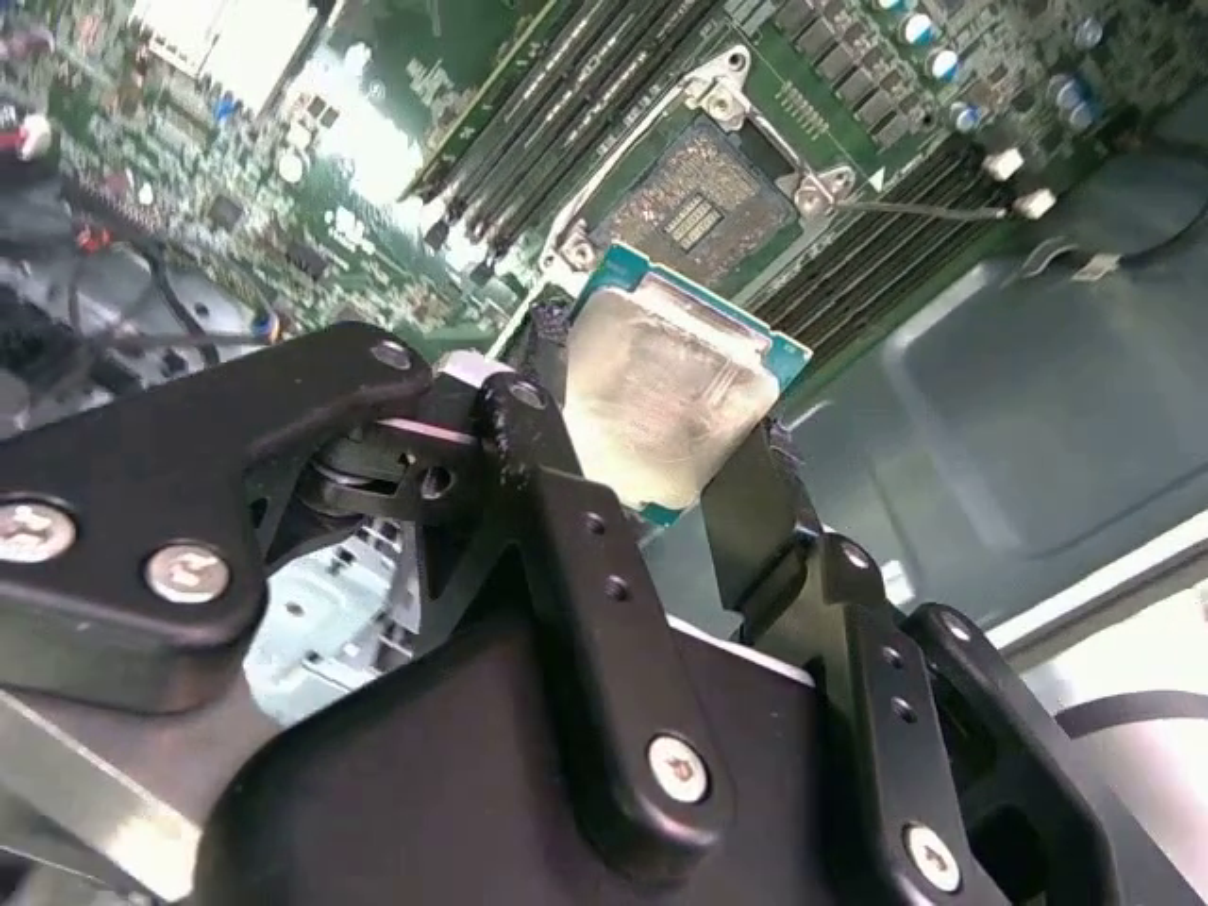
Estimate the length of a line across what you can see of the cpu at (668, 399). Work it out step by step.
Actual span ≈ 4.1 cm
Edge pixels: (566, 338), (739, 442)
Span in the image = √((739 − 566)² + (442 − 338)²) = 202 px
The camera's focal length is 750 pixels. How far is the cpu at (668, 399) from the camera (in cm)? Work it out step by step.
Distance from the camera = focal length × actual span ÷ span in the image = 750 × 4.1 ÷ 202 = 15.2 cm
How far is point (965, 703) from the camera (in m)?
0.101
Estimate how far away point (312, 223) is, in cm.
27.8
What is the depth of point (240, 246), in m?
0.283
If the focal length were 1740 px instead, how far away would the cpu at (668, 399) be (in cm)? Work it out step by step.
Distance from the camera = focal length × actual span ÷ span in the image = 1740 × 4.1 ÷ 202 = 35.3 cm
